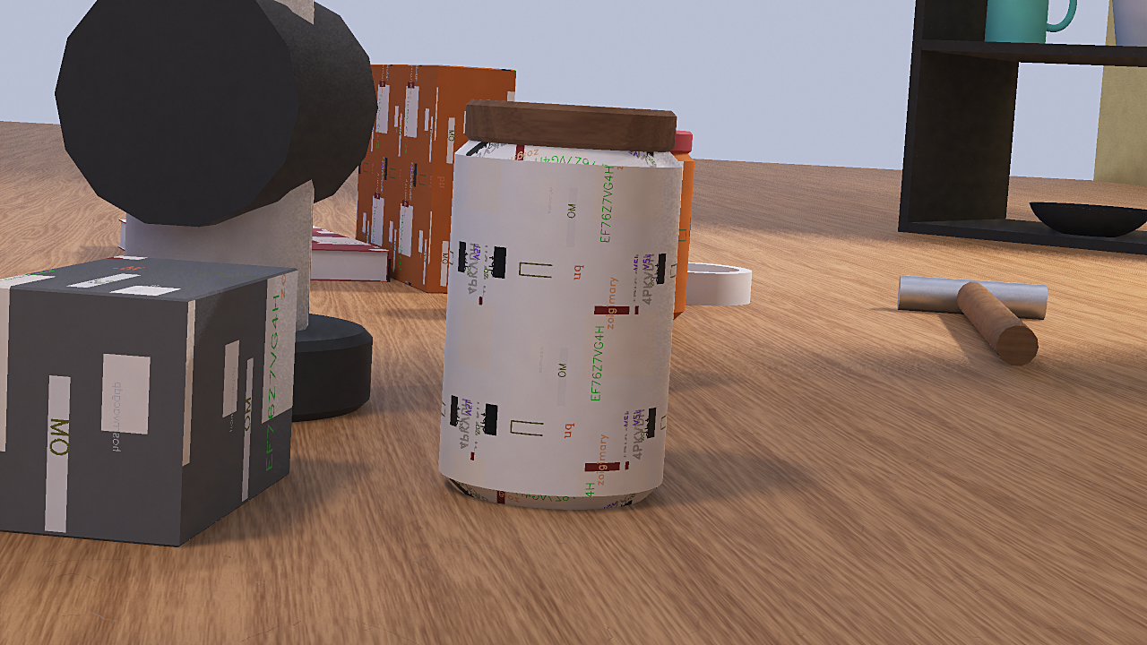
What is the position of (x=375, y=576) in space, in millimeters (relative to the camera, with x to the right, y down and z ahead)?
(-59, 76, 581)

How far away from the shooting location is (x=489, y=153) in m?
0.683

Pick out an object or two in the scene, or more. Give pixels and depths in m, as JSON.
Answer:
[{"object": "hammer", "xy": [983, 309], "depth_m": 1.307}, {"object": "jar", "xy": [560, 305], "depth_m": 0.677}]

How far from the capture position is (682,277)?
132.5 cm

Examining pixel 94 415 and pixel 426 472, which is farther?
pixel 426 472

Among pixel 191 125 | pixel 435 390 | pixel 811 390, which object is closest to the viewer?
pixel 191 125

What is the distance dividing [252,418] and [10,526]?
0.095 m

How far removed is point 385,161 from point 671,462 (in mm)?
782

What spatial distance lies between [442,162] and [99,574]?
86.1 centimetres

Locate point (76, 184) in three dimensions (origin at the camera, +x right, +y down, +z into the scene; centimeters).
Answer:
(-64.8, -18.1, 253.9)

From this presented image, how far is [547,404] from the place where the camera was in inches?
26.80

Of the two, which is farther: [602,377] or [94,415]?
[602,377]

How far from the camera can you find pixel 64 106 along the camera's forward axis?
2.708ft

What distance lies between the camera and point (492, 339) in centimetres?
68.5

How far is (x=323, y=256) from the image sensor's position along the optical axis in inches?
57.45

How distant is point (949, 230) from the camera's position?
251.0cm

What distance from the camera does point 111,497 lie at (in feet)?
1.976

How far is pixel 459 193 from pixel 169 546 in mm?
172
